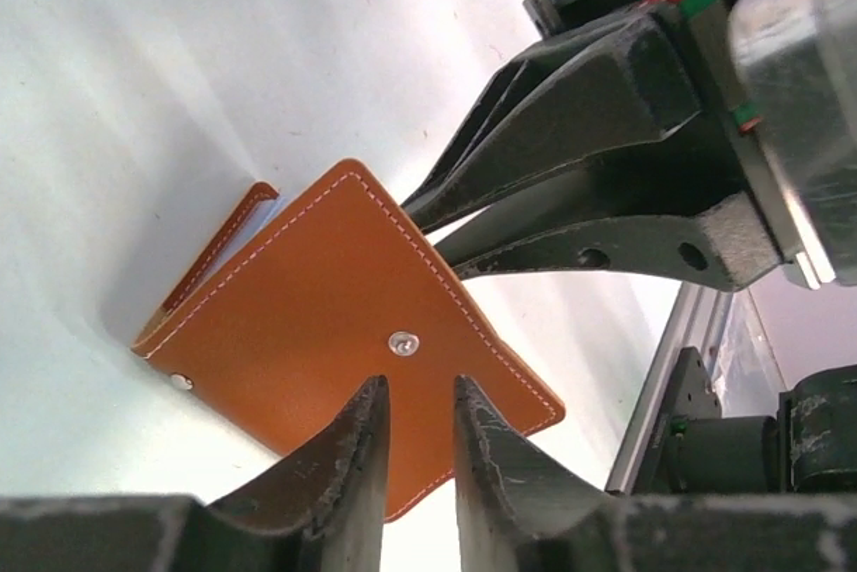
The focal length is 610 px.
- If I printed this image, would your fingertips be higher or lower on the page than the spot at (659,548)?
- higher
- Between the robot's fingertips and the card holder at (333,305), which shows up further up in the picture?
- the card holder at (333,305)
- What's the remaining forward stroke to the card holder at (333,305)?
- around 28 mm
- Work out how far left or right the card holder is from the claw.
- 24 mm left
